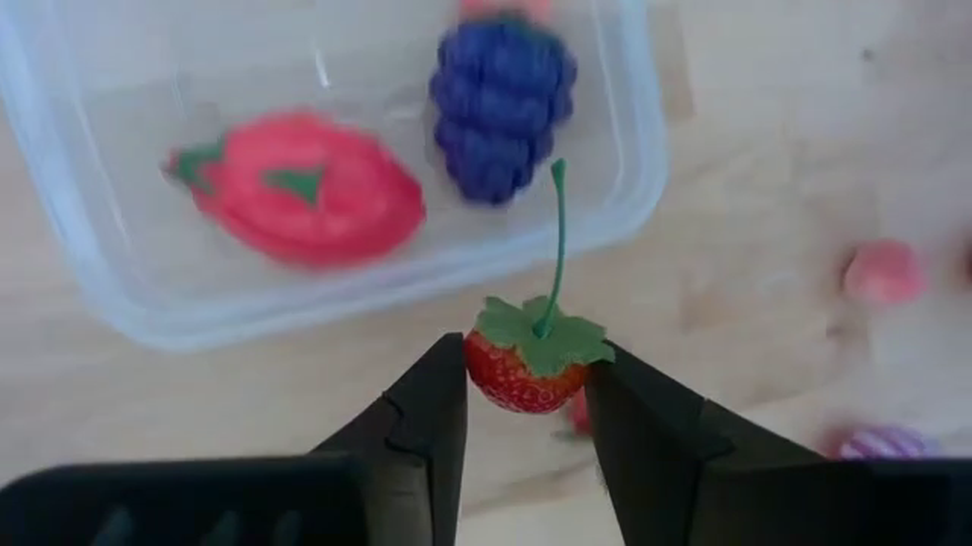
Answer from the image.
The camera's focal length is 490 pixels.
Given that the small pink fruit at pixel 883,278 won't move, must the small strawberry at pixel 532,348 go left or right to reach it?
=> Right
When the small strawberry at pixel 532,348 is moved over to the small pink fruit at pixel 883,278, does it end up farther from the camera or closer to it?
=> Farther
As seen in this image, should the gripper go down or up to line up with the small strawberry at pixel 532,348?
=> Up
